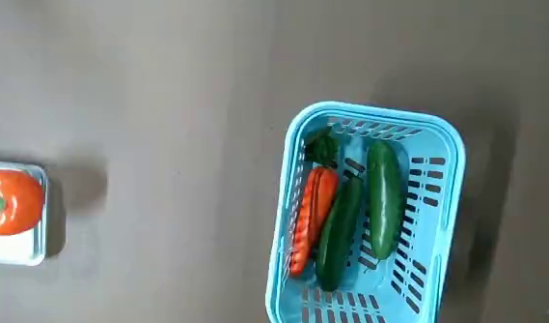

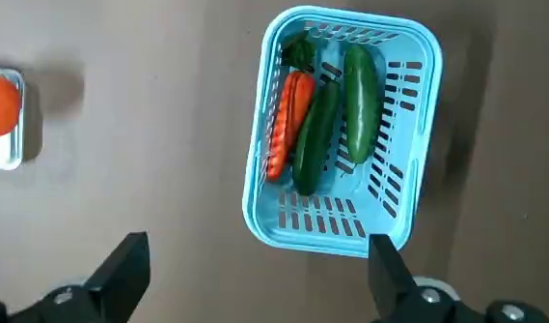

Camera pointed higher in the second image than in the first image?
no
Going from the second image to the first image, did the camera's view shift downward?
no
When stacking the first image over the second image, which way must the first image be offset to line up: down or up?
up
